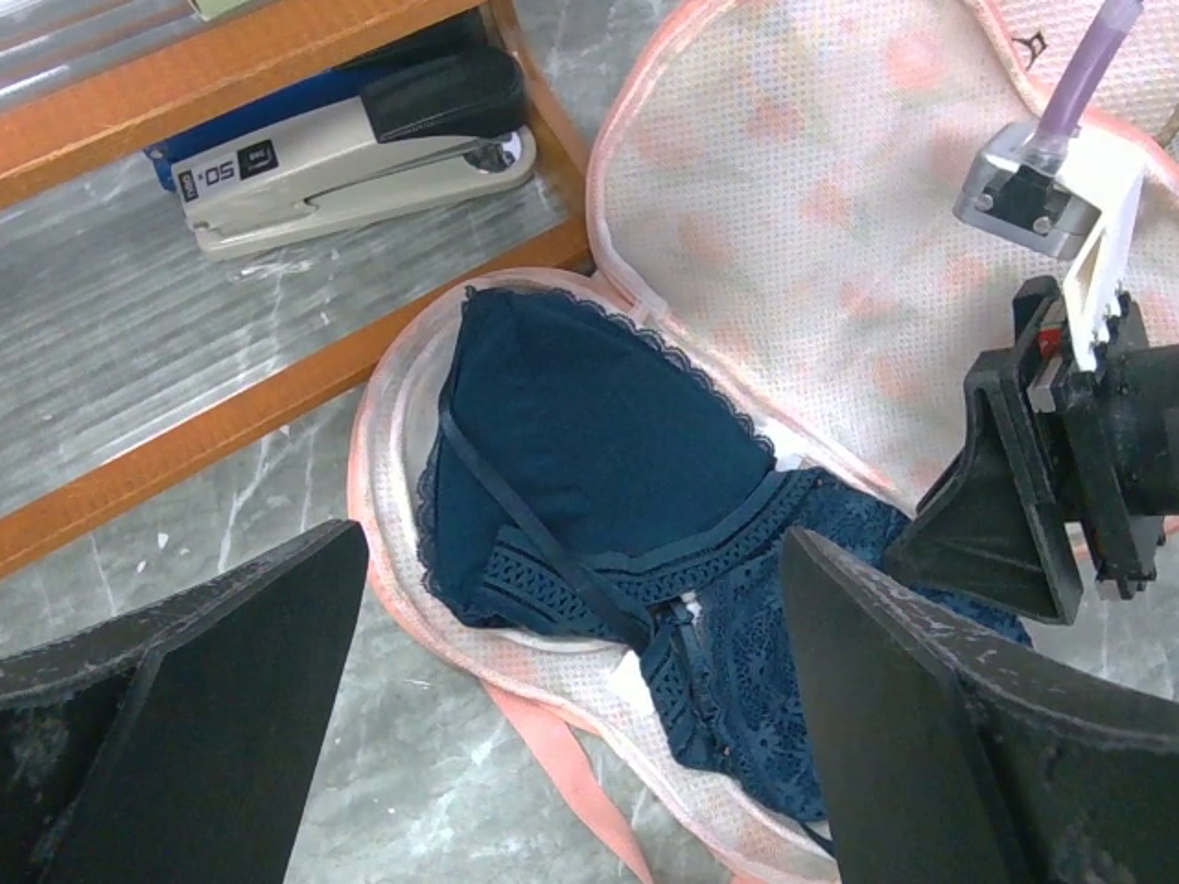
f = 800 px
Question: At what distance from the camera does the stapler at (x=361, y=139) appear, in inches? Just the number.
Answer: 12.3

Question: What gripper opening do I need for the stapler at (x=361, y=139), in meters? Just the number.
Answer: 0.053

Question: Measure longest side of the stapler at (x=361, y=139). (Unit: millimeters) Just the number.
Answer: 144

